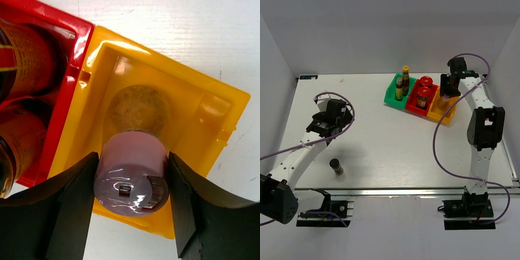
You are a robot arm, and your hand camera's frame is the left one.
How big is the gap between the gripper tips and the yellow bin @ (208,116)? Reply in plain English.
Straight-line range from the fingertips to the yellow bin @ (208,116): 8.3 cm.
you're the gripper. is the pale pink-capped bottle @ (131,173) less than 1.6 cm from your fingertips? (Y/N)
N.
